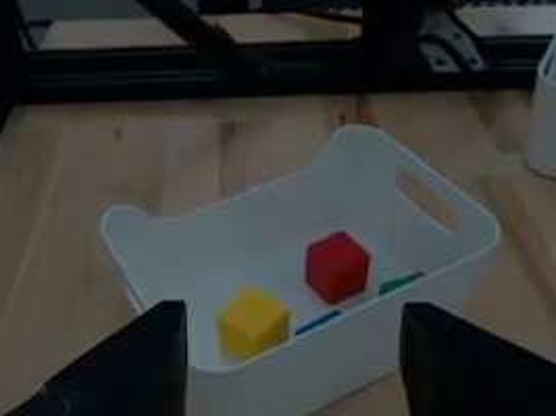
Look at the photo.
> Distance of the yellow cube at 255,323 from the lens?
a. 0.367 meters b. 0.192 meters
a
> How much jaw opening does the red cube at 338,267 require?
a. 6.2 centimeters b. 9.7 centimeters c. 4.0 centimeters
c
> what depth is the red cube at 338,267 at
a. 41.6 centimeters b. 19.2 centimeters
a
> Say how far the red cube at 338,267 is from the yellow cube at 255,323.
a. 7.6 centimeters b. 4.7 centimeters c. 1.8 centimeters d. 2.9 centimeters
a
